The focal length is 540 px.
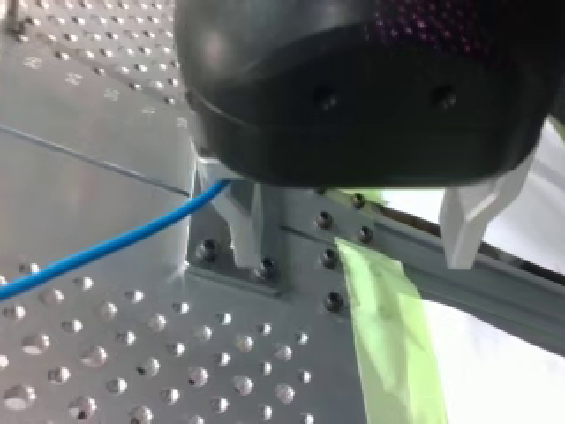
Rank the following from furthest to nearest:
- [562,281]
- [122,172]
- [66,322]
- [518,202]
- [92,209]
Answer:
[518,202]
[562,281]
[122,172]
[92,209]
[66,322]

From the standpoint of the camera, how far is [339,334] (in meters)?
0.267

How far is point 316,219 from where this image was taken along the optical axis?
31.7 centimetres

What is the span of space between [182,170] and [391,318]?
137 millimetres

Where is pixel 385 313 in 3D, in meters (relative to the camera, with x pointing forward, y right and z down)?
(0.287, 0.056, 0.055)

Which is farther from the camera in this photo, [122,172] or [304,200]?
[304,200]

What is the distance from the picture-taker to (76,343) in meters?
0.200

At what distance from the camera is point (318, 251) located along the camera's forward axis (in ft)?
0.988

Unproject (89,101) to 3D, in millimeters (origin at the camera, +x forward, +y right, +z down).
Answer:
(288, -100, -57)

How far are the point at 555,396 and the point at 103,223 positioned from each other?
284 millimetres

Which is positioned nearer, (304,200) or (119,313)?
(119,313)

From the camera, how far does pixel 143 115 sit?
0.302 metres

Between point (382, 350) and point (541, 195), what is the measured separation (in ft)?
1.210

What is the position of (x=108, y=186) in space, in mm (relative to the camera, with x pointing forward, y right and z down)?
(257, -81, -12)

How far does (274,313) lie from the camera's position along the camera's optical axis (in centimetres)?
25.5

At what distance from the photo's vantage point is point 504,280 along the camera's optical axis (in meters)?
0.404

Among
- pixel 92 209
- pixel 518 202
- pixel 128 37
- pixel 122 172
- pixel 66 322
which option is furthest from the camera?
pixel 518 202

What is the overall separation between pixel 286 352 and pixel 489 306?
0.191m

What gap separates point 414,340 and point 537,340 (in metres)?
0.147

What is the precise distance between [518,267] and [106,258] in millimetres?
331

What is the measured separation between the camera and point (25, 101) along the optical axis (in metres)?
0.266

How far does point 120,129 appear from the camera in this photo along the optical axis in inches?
11.24

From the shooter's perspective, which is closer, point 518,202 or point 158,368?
point 158,368
